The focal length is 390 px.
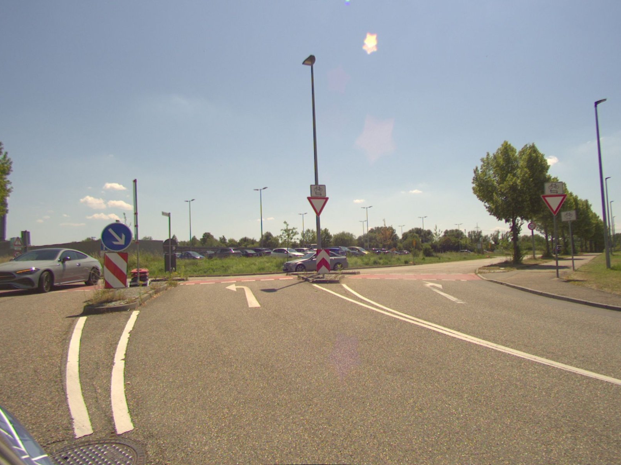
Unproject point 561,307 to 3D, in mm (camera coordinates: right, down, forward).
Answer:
(6270, 1826, 9591)

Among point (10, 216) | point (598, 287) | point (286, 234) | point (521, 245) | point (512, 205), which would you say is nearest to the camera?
point (598, 287)

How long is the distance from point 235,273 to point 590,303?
26609 millimetres

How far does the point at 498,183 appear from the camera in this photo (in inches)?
926

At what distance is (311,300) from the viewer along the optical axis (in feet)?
34.6

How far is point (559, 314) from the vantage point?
9.15 meters

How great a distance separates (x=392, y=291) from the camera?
13755 millimetres

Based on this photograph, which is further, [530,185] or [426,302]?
[530,185]

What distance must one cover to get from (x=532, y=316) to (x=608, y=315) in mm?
1492

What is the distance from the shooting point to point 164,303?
35.1ft

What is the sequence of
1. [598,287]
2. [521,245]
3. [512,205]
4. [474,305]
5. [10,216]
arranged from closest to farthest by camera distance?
[474,305] < [598,287] < [512,205] < [521,245] < [10,216]

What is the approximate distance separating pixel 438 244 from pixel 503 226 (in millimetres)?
34196

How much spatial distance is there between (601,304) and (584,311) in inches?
49.3

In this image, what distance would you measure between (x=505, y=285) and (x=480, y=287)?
135cm

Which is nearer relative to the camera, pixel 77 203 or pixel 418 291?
pixel 77 203

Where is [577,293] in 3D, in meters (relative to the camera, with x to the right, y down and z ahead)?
(8.48, 1.87, 12.19)

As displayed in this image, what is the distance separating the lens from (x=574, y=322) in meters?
8.19

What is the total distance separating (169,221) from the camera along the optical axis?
16.6m

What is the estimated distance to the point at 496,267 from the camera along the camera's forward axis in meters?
79.1

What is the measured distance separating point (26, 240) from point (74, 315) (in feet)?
63.5

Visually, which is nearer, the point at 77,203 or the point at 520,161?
the point at 77,203

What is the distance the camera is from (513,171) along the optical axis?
76.8 feet

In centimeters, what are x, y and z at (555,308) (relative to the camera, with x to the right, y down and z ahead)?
(617, 186, 969)
